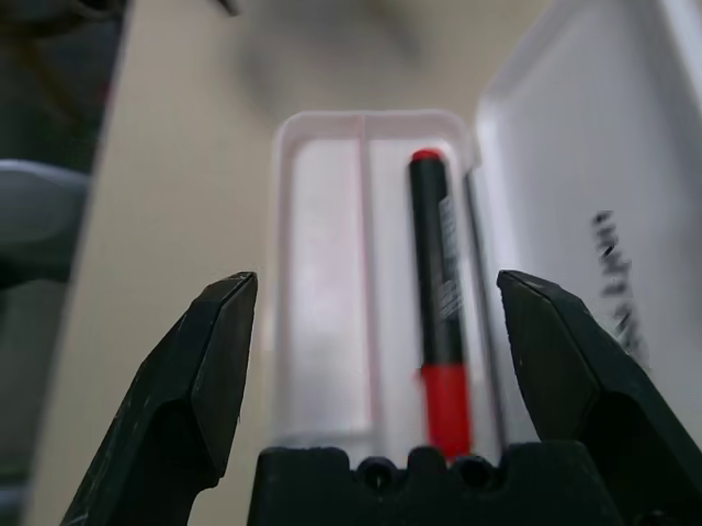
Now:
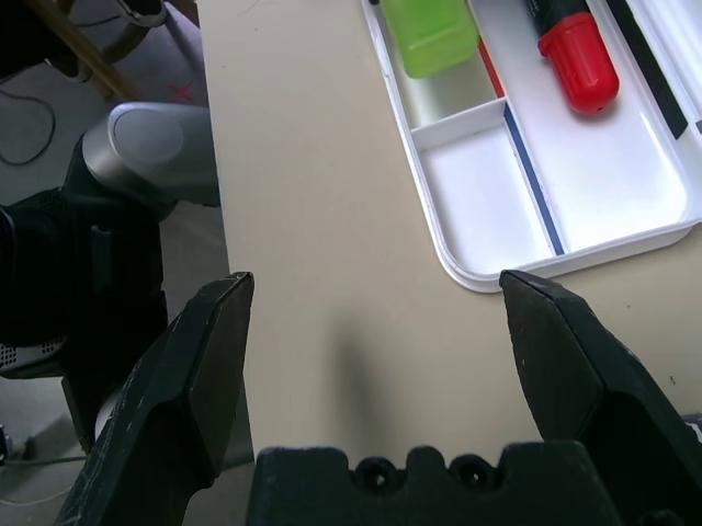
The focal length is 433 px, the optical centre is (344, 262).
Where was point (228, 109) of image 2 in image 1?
[86, 303]
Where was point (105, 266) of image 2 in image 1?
out of view
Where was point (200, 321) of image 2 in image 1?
on the gripper
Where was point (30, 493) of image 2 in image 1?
out of view
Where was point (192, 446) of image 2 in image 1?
on the gripper
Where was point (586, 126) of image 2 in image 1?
hidden
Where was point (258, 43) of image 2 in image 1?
[147, 234]
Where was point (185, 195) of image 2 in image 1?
[45, 272]
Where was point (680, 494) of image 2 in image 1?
on the gripper
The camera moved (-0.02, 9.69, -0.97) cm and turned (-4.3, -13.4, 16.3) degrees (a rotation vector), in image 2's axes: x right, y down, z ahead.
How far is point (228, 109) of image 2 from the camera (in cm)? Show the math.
Same point in image 1: (86, 303)
Lens distortion: small
Without the rotation = (86, 303) rotated by (4.3, 13.4, -16.3) degrees = (223, 318)
Disparity in y = 318 - 109 = 209 px
Pixels from centre = 318 - 262 = 56 px
Depth = (focal length * move down - pixels from centre * move ahead) / disparity = (433 * 9.69 - 56 * (-0.97)) / 209 = (4195.77 - (-54.32)) / 209 = 4250.09 / 209 = 20.3 cm
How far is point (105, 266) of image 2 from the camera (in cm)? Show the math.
Same point in image 1: out of view, so can't triangulate
Depth ≈ 31.1 cm
